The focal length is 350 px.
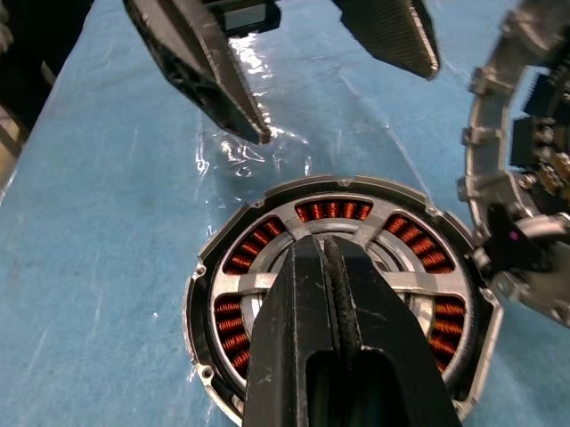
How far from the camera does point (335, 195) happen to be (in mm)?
138

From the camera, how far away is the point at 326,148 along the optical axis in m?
0.199

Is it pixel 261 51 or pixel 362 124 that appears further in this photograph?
pixel 261 51

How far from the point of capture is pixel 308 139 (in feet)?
0.678

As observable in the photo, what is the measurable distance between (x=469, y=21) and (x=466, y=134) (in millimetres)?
218

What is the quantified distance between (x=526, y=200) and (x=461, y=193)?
0.022 meters

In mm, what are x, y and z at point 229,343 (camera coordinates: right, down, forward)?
(-16, 40, 108)

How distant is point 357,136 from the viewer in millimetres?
202

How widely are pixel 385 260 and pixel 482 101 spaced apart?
0.193ft

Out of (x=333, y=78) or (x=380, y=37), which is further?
(x=333, y=78)

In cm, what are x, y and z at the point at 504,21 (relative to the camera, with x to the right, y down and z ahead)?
(6.3, -5.5, 9.8)

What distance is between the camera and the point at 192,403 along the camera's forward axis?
0.121 metres

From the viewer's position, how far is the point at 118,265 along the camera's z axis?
6.45 inches

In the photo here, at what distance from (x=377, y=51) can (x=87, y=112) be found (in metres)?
0.226

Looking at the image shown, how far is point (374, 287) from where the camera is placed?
2.83 inches

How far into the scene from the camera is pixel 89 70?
315mm

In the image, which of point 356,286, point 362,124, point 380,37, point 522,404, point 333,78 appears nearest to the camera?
point 356,286

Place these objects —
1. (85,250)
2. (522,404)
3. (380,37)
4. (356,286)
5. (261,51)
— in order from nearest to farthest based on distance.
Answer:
(356,286), (522,404), (380,37), (85,250), (261,51)

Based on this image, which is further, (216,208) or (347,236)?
(216,208)

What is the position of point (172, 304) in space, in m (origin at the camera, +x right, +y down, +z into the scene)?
(-0.046, 0.038, 0.147)

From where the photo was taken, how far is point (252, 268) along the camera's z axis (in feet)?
0.410

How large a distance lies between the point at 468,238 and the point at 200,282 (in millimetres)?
89
